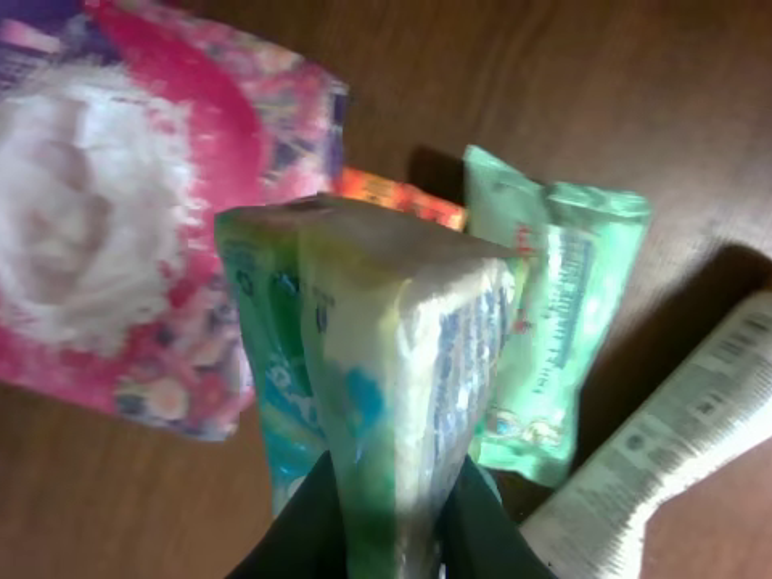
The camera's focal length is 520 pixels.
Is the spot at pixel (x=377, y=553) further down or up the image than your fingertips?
The spot at pixel (x=377, y=553) is further down in the image.
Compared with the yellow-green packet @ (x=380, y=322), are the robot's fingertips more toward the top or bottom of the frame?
The robot's fingertips are nearer the bottom of the frame than the yellow-green packet @ (x=380, y=322).
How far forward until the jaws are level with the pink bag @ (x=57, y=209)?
Approximately 7.8 centimeters.
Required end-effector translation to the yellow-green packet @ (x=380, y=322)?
0.1 centimeters to the left, 4.2 centimeters up and 1.8 centimeters back in the hand's frame.
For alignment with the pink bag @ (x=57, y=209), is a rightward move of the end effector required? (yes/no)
No
